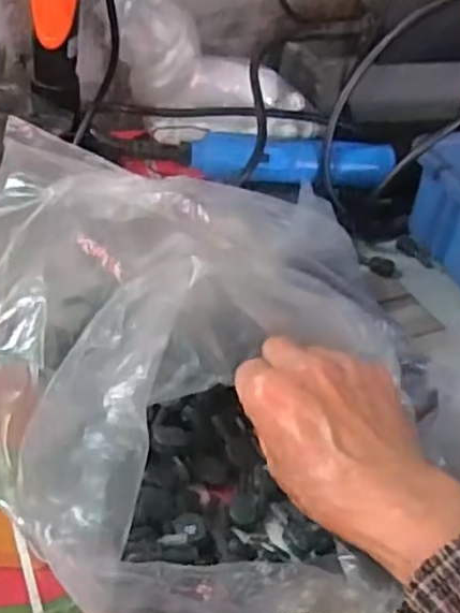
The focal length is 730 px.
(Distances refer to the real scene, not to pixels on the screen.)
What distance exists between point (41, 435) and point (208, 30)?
0.432m

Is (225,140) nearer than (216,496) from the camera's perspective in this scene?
No

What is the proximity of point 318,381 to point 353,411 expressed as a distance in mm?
21

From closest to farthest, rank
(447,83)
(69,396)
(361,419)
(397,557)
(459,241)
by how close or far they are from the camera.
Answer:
(397,557) < (361,419) < (69,396) < (459,241) < (447,83)

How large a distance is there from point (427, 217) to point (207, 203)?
0.735ft

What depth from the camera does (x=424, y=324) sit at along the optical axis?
0.549 meters

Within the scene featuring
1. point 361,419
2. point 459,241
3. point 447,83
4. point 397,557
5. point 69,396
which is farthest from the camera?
point 447,83

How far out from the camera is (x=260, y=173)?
20.89 inches

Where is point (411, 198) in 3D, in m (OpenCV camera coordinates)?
(0.148, -0.087, 0.620)

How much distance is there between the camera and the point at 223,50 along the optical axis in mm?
685

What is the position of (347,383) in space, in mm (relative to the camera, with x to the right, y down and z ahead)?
(55, 36, 342)

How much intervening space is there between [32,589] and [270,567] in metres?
0.117

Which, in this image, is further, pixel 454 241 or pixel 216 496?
pixel 454 241

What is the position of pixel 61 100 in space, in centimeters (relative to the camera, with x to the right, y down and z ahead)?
(-13.0, -15.7, 58.1)

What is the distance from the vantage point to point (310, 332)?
40.4cm

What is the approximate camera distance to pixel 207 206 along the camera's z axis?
44.4cm

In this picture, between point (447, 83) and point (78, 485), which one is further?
point (447, 83)

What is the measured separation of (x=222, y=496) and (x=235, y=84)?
345 mm

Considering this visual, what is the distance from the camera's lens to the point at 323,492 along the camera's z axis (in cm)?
31.9

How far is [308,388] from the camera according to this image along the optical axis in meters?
0.335

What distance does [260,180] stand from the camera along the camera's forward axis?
1.742ft

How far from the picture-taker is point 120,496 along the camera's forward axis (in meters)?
0.342

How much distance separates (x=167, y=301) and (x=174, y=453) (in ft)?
0.268
